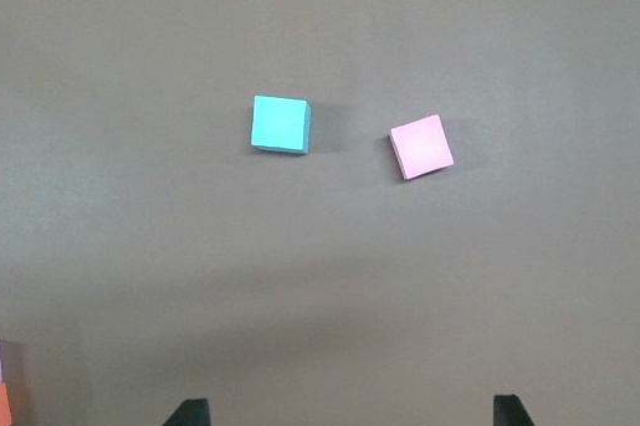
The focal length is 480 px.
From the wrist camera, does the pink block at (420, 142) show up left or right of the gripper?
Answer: right
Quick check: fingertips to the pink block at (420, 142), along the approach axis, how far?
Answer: 16.7 inches
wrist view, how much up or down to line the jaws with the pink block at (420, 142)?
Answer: up by 4.5 inches
